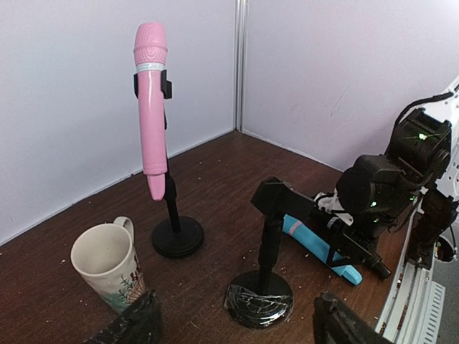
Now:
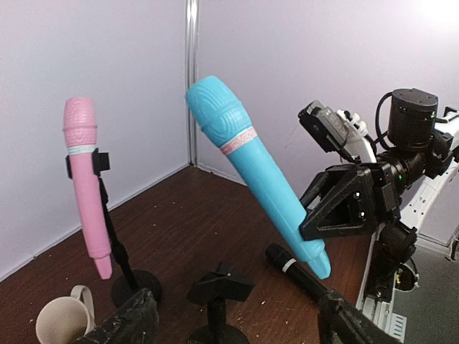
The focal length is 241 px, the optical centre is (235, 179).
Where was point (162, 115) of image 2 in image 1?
[211, 78]
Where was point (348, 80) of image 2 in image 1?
[393, 51]
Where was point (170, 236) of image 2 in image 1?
[215, 188]
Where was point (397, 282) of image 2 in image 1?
[436, 253]
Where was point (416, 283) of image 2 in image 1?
[454, 256]
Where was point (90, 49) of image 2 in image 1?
[146, 8]
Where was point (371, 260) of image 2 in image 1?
[412, 229]
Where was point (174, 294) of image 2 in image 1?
[217, 240]
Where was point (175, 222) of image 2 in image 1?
[220, 177]
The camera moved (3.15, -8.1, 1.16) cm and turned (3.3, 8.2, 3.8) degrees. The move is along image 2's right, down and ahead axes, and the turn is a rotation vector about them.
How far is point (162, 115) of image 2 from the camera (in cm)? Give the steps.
Match in image 1: (211, 78)
Lens distortion: too large to triangulate
Depth ≈ 79.8 cm
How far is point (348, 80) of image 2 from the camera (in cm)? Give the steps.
Match in image 1: (393, 51)
Lens distortion: too large to triangulate
Depth ≈ 57.7 cm
